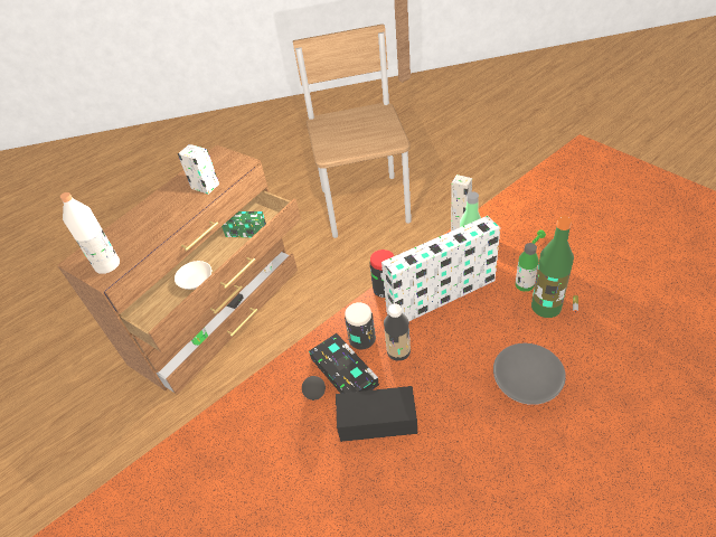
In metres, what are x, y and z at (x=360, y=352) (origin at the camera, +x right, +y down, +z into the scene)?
(0.007, 0.214, 1.442)

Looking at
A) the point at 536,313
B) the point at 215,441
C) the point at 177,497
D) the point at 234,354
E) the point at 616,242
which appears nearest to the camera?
the point at 177,497

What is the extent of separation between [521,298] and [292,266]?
1.40 meters

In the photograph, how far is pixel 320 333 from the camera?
58.94 inches

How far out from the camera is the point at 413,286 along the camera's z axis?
4.617 feet

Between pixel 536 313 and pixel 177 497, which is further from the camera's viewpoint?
pixel 536 313

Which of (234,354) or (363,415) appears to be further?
(234,354)

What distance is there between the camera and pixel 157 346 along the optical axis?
6.499 feet

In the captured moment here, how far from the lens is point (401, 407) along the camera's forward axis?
1.25 m

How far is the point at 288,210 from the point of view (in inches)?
91.49

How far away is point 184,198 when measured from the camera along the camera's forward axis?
220.4 cm

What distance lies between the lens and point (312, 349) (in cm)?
142.0

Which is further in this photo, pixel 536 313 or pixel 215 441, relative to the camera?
pixel 536 313

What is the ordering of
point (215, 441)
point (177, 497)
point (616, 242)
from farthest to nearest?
1. point (616, 242)
2. point (215, 441)
3. point (177, 497)

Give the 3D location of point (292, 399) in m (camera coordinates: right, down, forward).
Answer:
(-0.157, 0.316, 1.369)

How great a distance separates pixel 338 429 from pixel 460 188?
0.73m

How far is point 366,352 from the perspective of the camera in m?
1.44

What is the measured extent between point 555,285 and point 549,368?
0.647 feet

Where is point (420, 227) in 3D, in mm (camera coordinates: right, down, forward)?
(312, -205, 2866)

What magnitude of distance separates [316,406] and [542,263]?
0.63 metres

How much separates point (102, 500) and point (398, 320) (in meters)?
0.76

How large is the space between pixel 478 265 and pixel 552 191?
0.49 metres

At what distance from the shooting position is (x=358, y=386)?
133.3 cm
